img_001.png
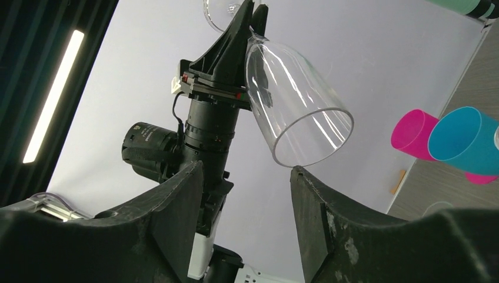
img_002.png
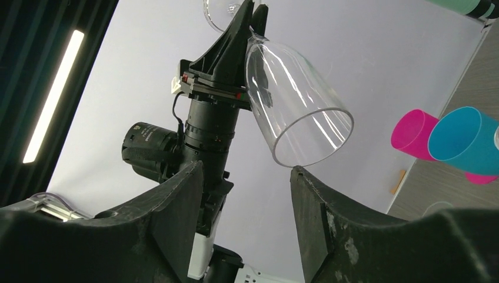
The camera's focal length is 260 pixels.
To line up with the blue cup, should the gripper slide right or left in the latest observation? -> right
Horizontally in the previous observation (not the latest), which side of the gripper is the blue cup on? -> right
